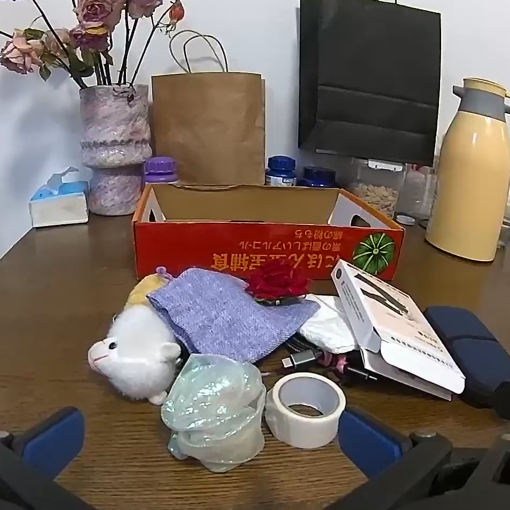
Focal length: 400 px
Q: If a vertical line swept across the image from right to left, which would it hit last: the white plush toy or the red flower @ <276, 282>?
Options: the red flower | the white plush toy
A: the white plush toy
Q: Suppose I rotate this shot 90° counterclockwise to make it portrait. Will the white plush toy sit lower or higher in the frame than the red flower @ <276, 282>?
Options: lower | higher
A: lower
